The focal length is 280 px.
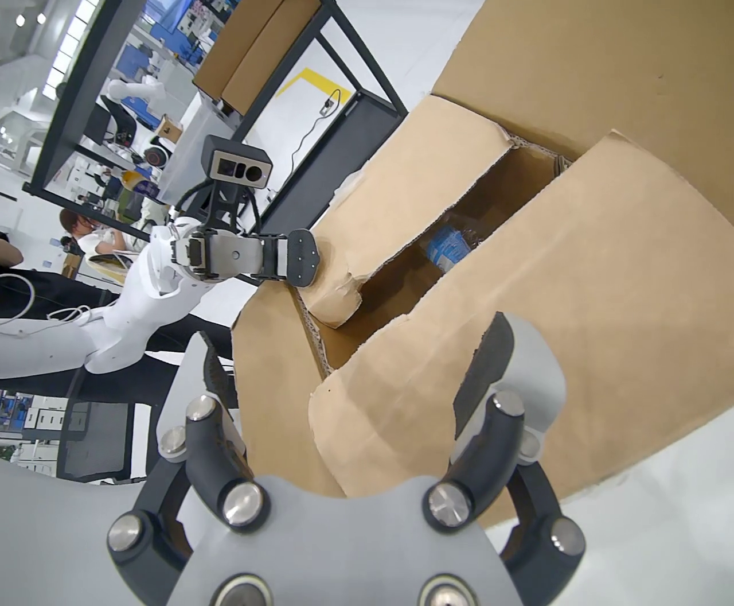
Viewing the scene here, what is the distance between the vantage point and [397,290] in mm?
403

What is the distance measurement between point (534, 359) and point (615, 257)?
9.0 cm

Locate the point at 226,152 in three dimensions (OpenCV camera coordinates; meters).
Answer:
(-0.132, -0.148, 0.268)

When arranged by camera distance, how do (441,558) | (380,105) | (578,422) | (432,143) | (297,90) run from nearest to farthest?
(441,558) → (578,422) → (432,143) → (380,105) → (297,90)

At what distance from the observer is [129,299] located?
0.413 m

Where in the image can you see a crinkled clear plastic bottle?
[450, 247]

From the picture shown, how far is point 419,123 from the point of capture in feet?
0.820

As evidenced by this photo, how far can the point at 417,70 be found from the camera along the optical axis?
1.421 metres

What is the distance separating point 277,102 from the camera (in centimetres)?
234.4

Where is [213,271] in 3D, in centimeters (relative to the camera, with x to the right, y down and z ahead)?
(-14.4, -3.0, 27.0)

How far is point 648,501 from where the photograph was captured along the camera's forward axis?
20.3 cm

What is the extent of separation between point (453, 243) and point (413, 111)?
0.140 meters

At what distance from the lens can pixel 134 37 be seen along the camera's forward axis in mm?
2474

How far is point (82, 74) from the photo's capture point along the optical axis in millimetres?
482

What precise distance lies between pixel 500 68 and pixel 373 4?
2.789 metres

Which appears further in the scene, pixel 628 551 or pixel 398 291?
pixel 398 291

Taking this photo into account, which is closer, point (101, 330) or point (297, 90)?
point (101, 330)

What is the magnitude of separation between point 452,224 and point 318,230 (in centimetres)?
15.7
